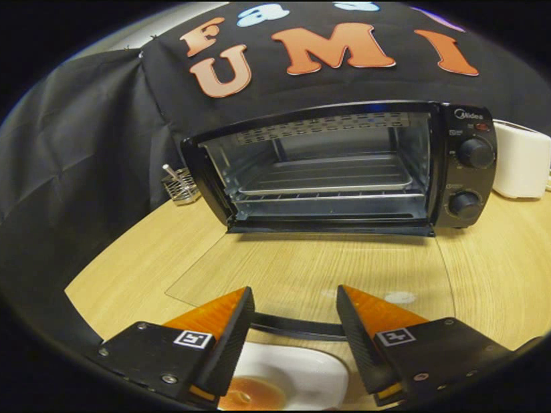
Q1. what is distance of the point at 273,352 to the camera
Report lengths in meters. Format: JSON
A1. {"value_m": 0.117}

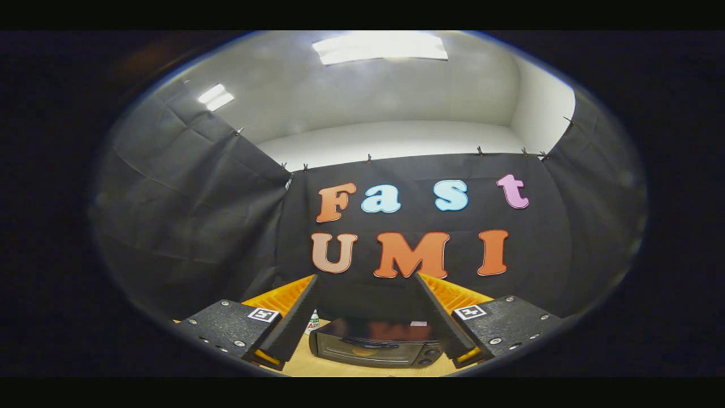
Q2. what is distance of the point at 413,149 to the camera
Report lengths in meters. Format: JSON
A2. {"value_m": 1.122}

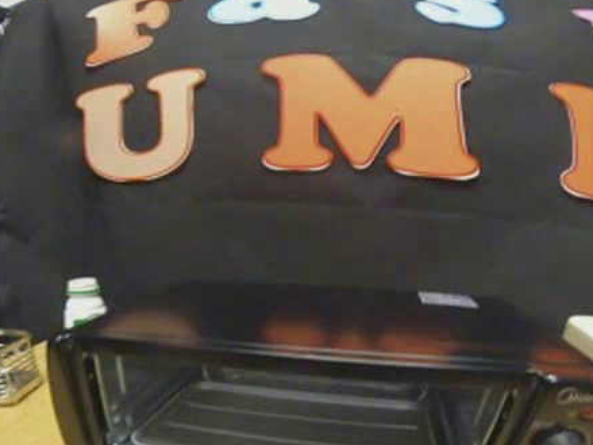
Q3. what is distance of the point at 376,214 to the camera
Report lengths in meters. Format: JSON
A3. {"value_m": 0.606}

